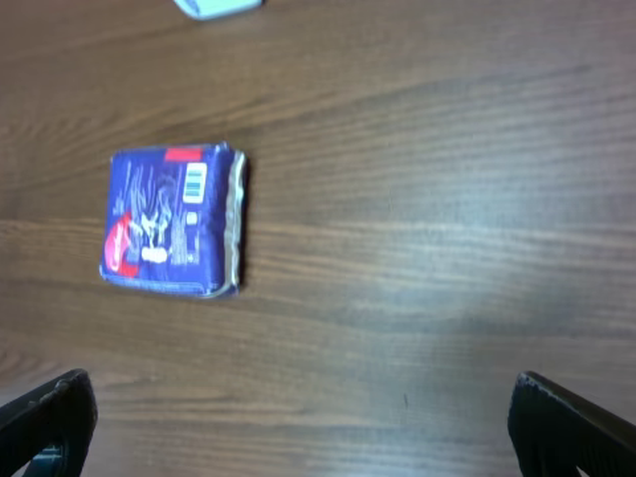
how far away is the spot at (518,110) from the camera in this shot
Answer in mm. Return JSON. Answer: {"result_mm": 337}
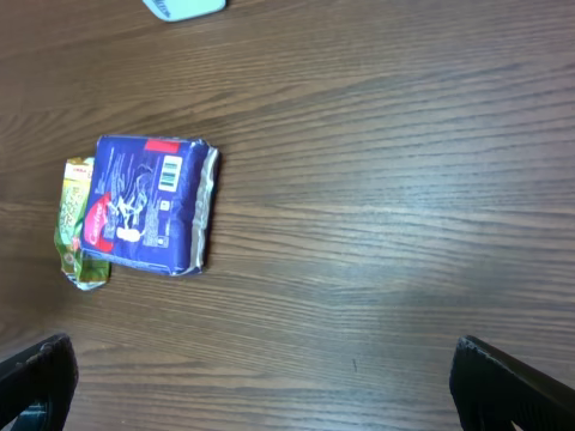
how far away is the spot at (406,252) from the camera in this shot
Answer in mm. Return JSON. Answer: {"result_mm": 346}
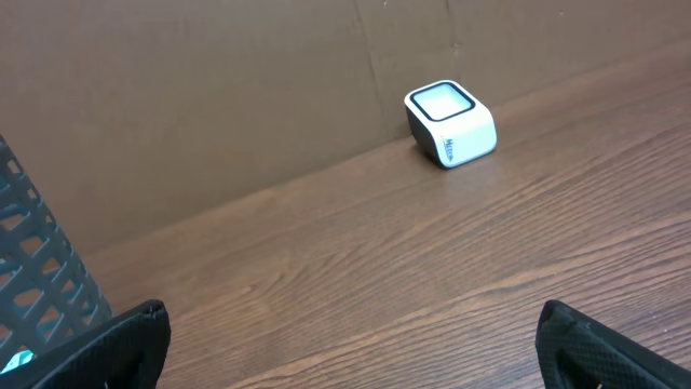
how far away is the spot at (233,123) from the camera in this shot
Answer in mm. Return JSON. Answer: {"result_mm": 589}
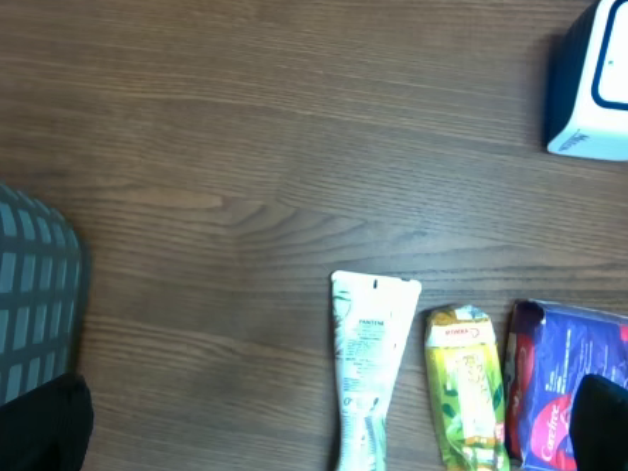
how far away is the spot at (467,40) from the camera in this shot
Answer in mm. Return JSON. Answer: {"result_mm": 432}
